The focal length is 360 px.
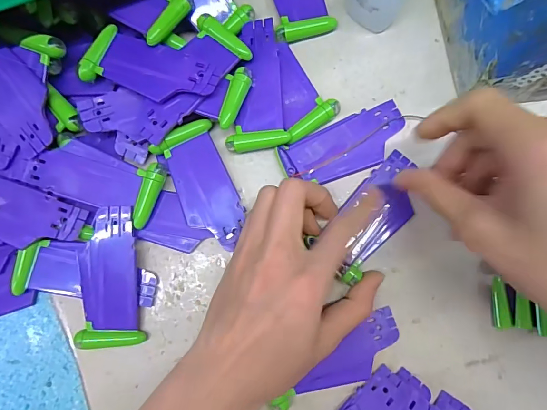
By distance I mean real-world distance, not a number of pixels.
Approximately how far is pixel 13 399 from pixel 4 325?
4.8 centimetres

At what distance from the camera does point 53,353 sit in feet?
0.78

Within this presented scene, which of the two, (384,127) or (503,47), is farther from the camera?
(384,127)

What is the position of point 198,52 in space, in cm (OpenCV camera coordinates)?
(-4.9, -10.0, 23.6)

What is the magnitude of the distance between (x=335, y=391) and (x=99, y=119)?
0.771ft

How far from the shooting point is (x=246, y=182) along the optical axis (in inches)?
9.86

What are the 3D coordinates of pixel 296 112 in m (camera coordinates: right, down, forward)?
(0.016, -0.063, 0.246)

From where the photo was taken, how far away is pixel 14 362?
23.9 cm

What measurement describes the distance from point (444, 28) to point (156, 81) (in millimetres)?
202

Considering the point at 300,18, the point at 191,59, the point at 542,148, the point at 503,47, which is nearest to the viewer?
the point at 542,148

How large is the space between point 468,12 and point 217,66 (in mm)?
163

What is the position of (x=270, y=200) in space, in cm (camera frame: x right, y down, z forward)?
(-0.2, -0.2, 21.5)

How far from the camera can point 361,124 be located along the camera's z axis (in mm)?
249

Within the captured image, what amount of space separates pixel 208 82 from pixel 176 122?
33 mm

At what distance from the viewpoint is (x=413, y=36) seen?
0.26 metres

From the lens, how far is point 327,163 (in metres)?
0.24

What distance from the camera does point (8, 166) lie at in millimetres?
237

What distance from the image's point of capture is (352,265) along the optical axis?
23.3cm

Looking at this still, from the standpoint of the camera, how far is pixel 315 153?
9.71 inches

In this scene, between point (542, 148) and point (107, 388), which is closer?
point (542, 148)

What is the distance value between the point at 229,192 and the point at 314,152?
6.4 cm

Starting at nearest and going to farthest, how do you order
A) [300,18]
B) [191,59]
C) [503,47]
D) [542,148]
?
[542,148] < [503,47] < [191,59] < [300,18]

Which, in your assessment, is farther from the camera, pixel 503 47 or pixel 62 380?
pixel 62 380
